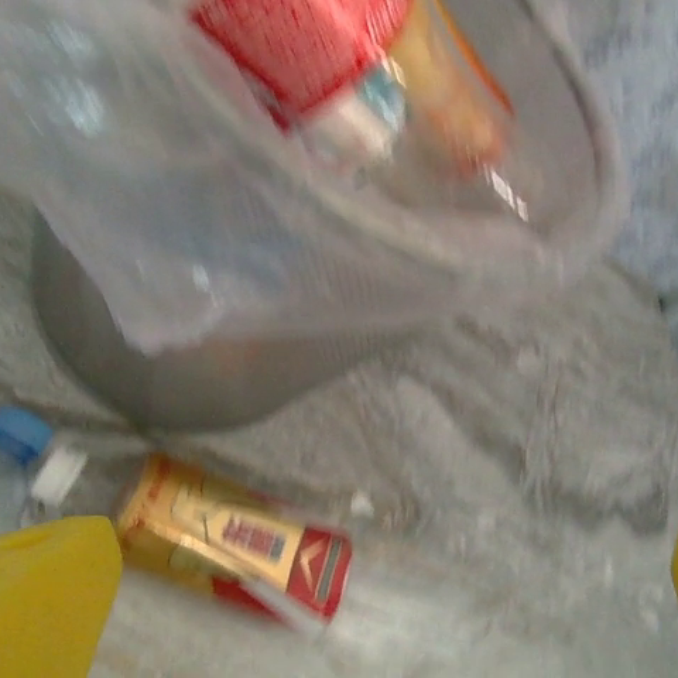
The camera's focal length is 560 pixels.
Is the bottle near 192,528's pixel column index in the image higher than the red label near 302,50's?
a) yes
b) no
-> b) no
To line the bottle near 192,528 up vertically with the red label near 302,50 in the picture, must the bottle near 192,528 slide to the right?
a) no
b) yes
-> b) yes
